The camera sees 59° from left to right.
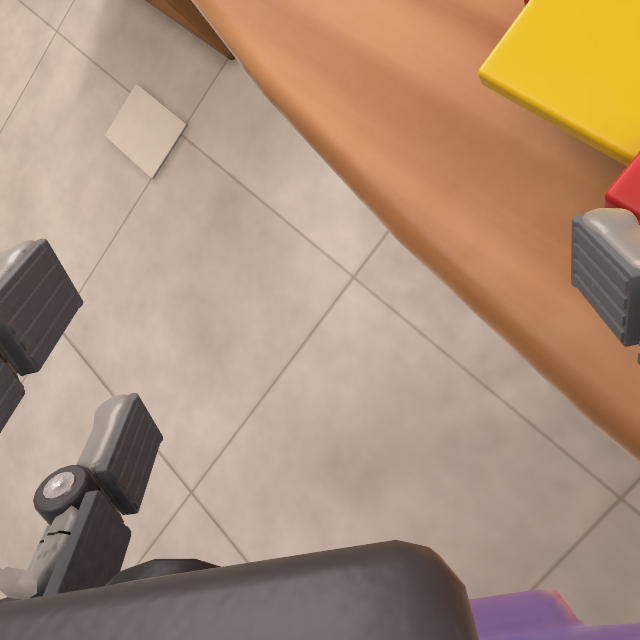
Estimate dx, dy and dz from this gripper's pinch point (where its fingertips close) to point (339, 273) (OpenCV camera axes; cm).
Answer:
(3.7, -9.0, 99.0)

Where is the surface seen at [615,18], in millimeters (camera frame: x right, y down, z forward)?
(89, -91, 169)

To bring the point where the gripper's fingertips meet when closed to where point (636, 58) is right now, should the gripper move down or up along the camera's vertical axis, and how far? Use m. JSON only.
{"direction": "up", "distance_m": 0.072}

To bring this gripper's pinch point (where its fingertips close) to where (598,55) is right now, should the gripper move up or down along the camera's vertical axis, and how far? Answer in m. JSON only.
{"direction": "up", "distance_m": 0.075}

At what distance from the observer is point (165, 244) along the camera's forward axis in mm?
1351

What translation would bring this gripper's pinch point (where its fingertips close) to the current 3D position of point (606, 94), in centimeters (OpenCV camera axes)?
(8.3, -6.3, 1.4)

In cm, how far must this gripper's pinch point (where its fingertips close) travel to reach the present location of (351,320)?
97.1

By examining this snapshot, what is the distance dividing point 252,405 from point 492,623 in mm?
1177

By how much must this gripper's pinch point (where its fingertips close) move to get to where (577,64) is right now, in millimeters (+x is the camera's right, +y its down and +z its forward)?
(77, -74, 19)

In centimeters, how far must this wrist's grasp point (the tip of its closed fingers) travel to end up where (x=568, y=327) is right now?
14.8

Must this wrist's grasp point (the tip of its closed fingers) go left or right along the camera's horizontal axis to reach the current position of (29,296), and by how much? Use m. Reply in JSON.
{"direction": "left", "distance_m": 0.070}

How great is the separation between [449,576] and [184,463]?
4.324 feet

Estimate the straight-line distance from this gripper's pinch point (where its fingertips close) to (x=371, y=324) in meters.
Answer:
0.955

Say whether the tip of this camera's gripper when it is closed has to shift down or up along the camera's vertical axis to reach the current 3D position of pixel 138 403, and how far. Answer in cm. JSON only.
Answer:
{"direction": "down", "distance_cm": 3.0}

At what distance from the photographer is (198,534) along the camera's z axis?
1.232 metres

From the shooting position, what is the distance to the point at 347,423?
1.106 m

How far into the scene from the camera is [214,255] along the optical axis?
128.5 centimetres

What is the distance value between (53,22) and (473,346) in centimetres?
150.3

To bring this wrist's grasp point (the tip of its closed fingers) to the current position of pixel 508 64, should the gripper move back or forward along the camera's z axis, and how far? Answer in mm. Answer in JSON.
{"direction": "forward", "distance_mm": 28}

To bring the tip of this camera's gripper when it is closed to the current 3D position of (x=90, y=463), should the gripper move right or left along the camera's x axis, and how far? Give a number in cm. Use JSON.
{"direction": "left", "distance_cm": 6.4}
